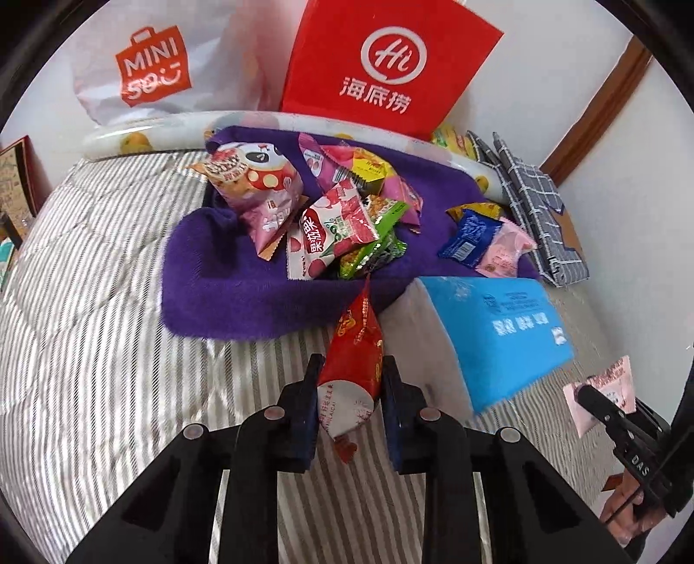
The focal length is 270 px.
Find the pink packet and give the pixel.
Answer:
(607, 391)

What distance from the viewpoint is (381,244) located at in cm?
16.7

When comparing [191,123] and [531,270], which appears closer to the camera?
[191,123]

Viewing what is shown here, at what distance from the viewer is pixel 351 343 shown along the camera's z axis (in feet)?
0.344

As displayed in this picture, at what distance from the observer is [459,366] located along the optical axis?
0.412ft

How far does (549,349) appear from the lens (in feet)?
0.531

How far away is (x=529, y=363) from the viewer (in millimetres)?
145

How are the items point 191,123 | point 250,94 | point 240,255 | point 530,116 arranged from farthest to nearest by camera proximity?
point 530,116 → point 250,94 → point 191,123 → point 240,255

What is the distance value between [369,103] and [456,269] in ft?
0.810

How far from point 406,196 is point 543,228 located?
283 millimetres

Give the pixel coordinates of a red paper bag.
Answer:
(391,65)

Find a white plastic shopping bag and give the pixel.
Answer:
(152, 70)

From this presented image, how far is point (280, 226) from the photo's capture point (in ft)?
0.593

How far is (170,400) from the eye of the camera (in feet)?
0.386

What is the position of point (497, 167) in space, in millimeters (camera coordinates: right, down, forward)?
(271, -238, 403)

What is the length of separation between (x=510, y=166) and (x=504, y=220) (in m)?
0.203

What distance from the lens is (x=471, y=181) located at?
34.7 cm

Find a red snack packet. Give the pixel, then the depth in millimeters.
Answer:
(356,347), 104 millimeters

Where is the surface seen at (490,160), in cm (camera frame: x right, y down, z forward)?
(26.9, -26.2, 42.1)

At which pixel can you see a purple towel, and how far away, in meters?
(226, 295), 0.130 meters

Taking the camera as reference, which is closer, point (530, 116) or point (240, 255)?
point (240, 255)

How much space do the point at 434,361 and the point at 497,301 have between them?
66mm
